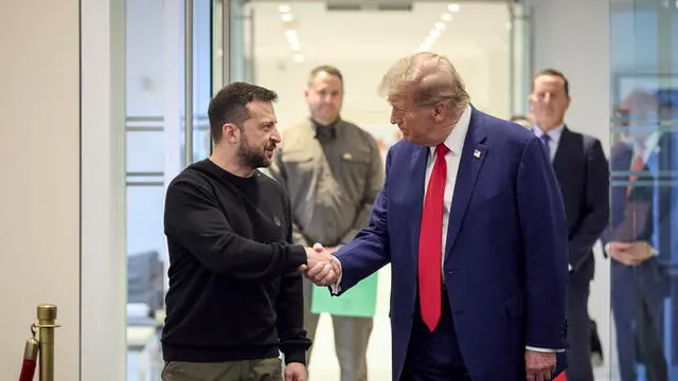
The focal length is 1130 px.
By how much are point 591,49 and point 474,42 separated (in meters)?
5.15

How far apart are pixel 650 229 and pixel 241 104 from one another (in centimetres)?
301

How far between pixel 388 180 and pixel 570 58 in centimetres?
533

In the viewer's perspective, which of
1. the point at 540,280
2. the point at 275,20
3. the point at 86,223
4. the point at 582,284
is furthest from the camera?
the point at 275,20

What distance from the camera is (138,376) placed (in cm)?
467

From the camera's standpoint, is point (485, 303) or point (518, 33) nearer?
point (485, 303)

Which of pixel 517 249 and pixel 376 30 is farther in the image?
pixel 376 30

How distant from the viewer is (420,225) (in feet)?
10.8

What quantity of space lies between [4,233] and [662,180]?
10.5 ft

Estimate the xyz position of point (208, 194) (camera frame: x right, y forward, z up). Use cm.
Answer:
(-37, 316, -1)

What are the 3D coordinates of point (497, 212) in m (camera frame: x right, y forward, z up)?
(0.45, 3.17, -0.06)

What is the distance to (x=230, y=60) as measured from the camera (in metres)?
5.93

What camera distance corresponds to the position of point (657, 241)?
18.5 feet

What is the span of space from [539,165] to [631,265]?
272 centimetres

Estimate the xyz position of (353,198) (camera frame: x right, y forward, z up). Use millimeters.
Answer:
(74, 5820, -41)

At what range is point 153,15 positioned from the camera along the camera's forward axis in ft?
15.0

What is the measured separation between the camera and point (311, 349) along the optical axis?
6.63 meters

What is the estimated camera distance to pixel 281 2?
11164 millimetres

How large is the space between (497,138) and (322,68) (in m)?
2.92

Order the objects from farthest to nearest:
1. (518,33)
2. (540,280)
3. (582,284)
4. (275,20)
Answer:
(275,20) > (518,33) > (582,284) > (540,280)

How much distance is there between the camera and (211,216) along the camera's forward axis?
123 inches

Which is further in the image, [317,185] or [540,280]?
[317,185]

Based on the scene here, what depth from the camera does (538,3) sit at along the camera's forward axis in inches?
371
